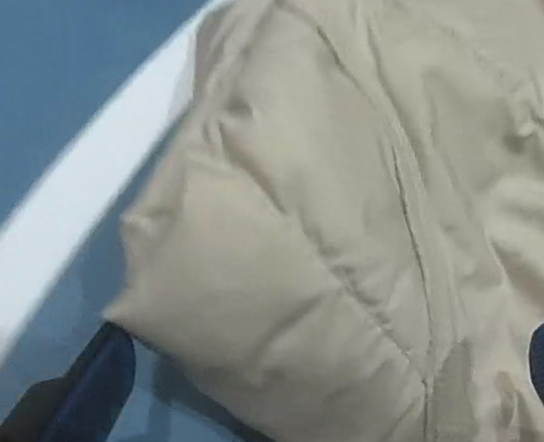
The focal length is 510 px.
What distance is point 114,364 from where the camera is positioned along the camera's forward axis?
0.338 feet

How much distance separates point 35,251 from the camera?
0.162 metres

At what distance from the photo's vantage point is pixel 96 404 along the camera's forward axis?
0.306 feet

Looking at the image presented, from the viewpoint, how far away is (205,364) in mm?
112

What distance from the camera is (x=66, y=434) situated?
0.080 m

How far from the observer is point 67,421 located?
8.2 centimetres

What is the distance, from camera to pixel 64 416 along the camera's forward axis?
0.081 meters

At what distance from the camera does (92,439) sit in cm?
8.9
